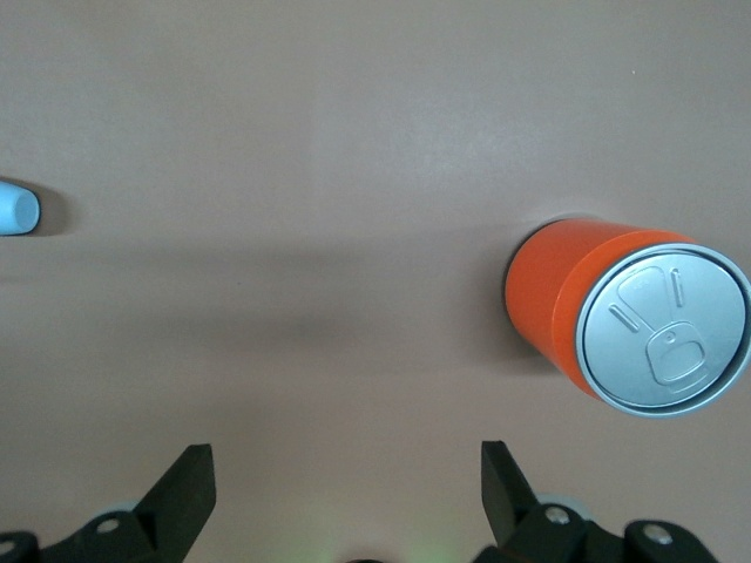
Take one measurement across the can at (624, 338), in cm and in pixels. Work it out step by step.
Real size ≈ 17.0 cm
Endpoints: (614, 405), (642, 228)
Size in pixels = sqrt((642 - 614)^2 + (405 - 228)^2) = 179 px
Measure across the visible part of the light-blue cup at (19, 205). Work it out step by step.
Real size ≈ 5.7 cm
Endpoints: (19, 187), (19, 233)
Size in pixels = 233 - 187 = 46 px
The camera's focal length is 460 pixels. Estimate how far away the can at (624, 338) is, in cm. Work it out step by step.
Distance from the camera = focal length * real size / size in pixels = 460 * 17.0 / 179 = 43.7 cm
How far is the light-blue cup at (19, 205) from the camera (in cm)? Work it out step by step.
Distance from the camera = focal length * real size / size in pixels = 460 * 5.7 / 46 = 57.0 cm
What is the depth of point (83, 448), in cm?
65.7
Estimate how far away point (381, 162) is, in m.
0.574
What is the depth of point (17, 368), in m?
0.630
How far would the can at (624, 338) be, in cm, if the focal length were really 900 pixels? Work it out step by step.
Distance from the camera = focal length * real size / size in pixels = 900 * 17.0 / 179 = 85.5 cm
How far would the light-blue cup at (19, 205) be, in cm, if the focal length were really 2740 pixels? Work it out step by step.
Distance from the camera = focal length * real size / size in pixels = 2740 * 5.7 / 46 = 339.5 cm
